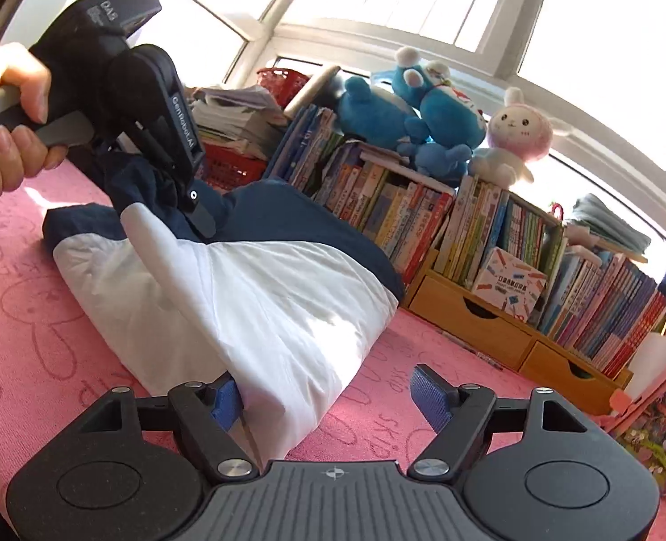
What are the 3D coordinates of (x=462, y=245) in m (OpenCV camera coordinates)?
(0.253, -0.051, 0.622)

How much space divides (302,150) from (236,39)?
57.3cm

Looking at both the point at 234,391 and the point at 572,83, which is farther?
the point at 572,83

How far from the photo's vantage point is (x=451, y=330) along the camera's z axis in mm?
559

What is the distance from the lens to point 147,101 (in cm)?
14.4

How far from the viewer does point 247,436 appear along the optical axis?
0.115 m

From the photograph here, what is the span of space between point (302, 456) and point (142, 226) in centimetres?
13.8

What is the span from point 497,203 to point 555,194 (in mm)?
206

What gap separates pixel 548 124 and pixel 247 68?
86.9 cm

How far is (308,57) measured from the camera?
85.7 cm

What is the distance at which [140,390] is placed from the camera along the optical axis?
142 mm

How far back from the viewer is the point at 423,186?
609 mm

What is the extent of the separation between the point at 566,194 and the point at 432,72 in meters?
0.419

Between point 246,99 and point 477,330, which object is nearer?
point 477,330

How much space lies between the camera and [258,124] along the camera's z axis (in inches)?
24.45

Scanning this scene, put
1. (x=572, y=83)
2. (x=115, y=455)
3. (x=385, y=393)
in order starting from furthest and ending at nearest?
1. (x=572, y=83)
2. (x=385, y=393)
3. (x=115, y=455)

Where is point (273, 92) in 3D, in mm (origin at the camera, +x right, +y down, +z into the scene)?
(-133, -404, 673)

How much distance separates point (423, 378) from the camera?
119 mm

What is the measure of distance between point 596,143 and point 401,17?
2.364ft

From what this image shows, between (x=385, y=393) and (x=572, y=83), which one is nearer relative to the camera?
(x=385, y=393)

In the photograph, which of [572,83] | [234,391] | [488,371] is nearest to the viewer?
[234,391]

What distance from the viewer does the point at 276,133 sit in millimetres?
662

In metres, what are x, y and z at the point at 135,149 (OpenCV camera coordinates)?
(-0.126, -0.080, 0.178)
